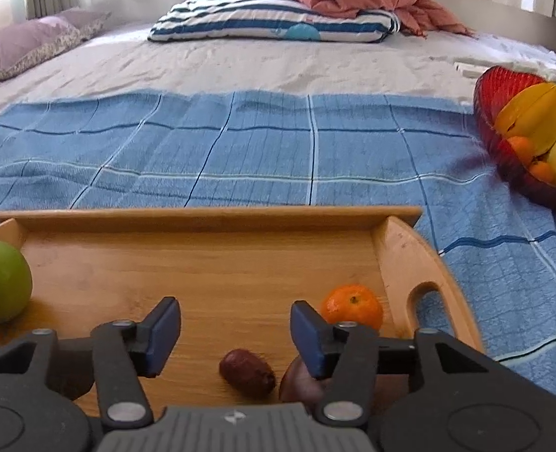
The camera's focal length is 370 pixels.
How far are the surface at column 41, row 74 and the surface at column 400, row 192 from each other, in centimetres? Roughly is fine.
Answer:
Roughly 96 centimetres
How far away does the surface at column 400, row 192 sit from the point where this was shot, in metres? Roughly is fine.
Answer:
Roughly 0.34 metres
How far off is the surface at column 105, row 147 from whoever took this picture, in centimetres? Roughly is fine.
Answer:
Roughly 40 centimetres
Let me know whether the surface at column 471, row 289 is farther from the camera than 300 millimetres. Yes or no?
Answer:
No
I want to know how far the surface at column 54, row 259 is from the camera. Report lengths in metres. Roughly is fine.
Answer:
Roughly 0.26 metres
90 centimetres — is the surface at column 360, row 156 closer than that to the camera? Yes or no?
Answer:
Yes
